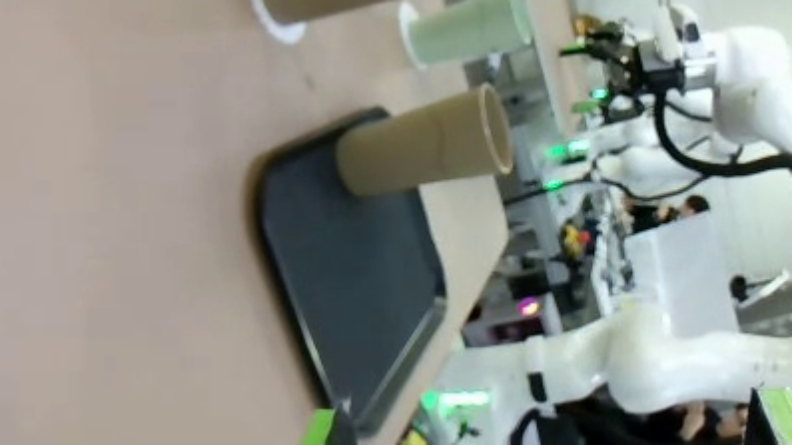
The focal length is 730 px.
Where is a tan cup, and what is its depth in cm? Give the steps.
Pixel: (447, 138)
Opposite edges: (340, 168), (506, 126)
Span in the image = √((506 - 340)² + (168 - 126)²) = 171 px
Actual span ≈ 17.0 cm
Distance = focal length × actual span / span in the image = 730 × 17.0 / 171 = 72.6 cm
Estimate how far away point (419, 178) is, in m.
0.690
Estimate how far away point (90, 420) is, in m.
0.337
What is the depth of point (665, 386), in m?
1.035
